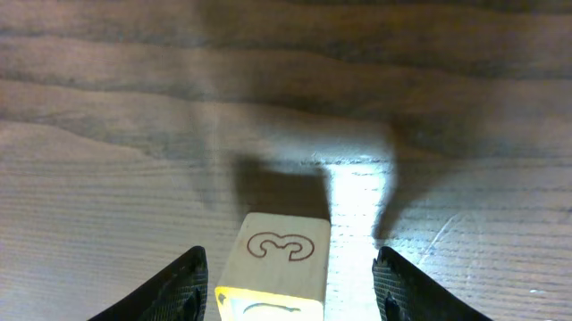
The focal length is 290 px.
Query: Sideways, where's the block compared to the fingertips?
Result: Left by 0.3 cm.
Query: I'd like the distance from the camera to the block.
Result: 7.7 cm.
